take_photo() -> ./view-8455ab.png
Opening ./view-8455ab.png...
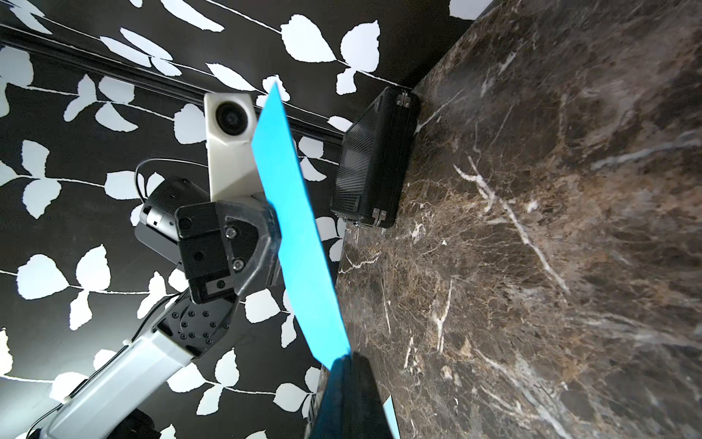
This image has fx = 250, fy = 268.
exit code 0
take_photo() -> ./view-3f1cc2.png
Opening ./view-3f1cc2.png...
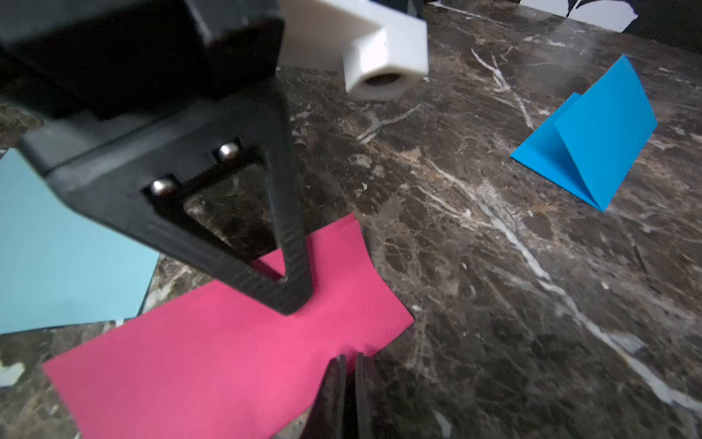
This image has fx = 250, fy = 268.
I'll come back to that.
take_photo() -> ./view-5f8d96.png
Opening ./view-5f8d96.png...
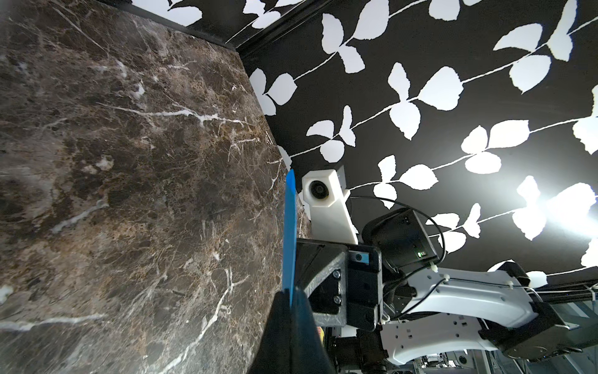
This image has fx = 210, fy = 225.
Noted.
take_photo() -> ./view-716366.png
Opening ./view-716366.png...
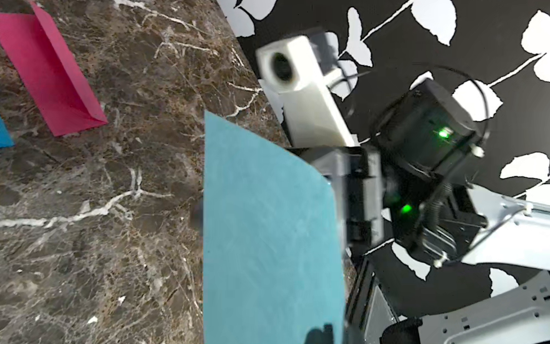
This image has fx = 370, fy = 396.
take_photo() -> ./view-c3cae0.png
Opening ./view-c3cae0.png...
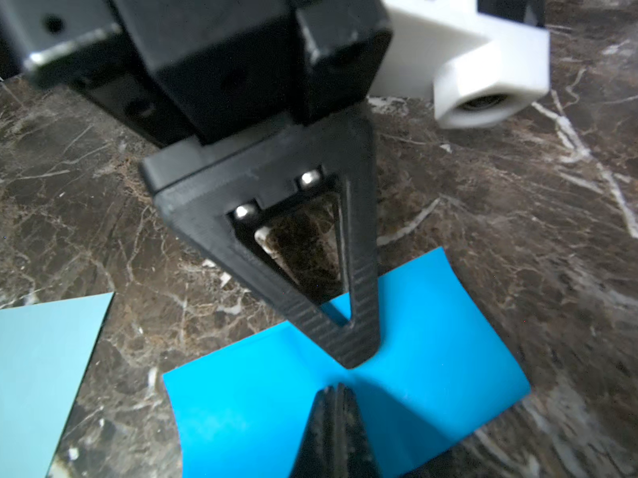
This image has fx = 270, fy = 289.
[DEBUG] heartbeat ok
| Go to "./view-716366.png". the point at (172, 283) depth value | 419 millimeters |
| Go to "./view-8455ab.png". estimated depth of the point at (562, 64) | 185 millimeters |
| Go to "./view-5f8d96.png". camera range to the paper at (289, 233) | 96 millimeters |
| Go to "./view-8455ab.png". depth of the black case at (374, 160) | 390 millimeters |
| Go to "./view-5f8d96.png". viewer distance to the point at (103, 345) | 163 millimeters |
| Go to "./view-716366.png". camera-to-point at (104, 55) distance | 464 millimeters |
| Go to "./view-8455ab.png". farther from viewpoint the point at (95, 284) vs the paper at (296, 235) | the point at (95, 284) |
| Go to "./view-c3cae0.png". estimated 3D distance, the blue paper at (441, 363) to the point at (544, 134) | 152 millimeters |
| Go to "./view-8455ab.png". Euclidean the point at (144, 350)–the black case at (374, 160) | 353 millimeters |
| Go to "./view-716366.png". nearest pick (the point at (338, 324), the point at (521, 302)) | the point at (338, 324) |
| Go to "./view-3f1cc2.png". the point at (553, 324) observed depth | 112 millimeters |
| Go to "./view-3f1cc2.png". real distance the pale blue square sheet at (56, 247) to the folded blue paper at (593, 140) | 311 millimeters |
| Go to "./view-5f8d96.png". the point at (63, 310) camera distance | 150 millimeters |
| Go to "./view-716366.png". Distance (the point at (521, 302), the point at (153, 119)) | 491 millimeters |
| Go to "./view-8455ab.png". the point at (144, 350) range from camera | 240 millimeters |
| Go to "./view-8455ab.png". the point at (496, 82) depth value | 247 millimeters |
